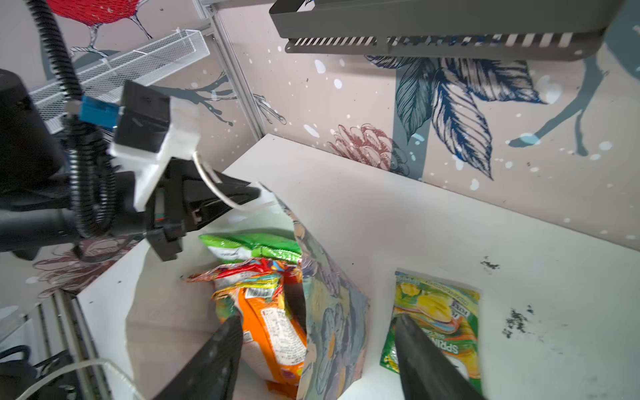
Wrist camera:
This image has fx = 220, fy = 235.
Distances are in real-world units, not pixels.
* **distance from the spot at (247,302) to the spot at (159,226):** 0.14 m
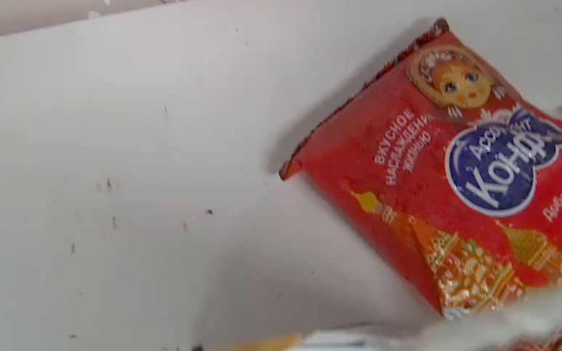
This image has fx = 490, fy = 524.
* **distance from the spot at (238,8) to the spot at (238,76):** 0.09 m
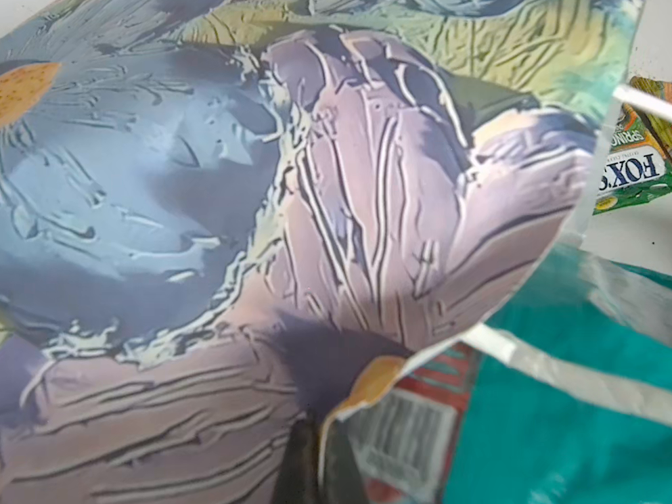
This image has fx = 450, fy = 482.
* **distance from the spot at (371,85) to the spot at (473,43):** 0.03 m
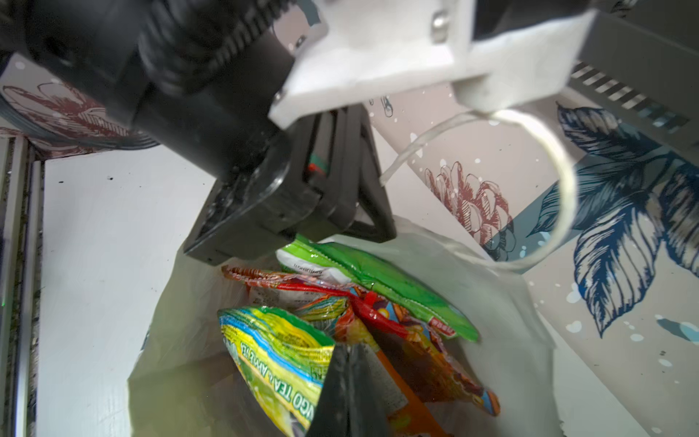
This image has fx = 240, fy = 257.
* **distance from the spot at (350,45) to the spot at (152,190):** 0.53 m
